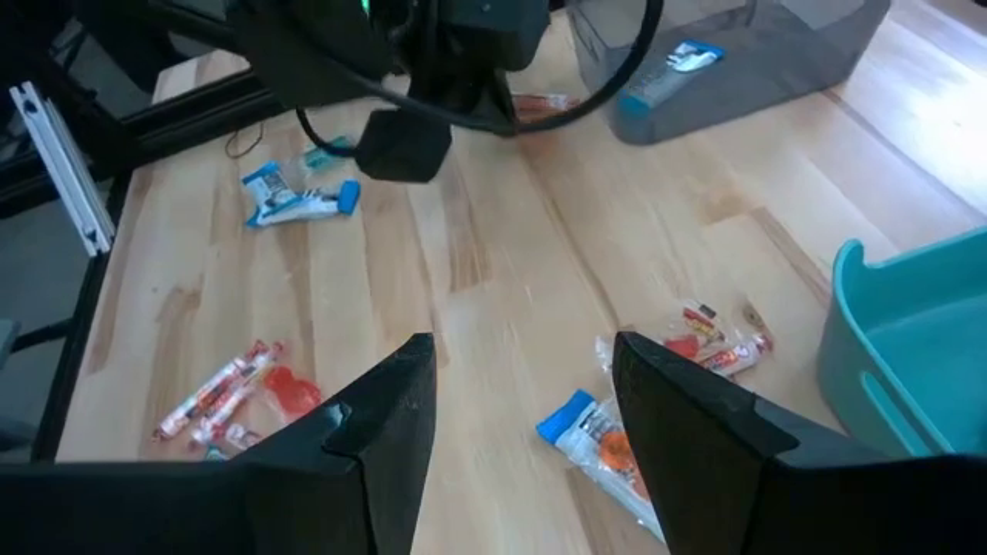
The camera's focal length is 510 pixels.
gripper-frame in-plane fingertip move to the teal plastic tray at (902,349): Right 19 cm; down 7 cm.
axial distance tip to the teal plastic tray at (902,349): 12 cm.
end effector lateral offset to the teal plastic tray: Right 19 cm.
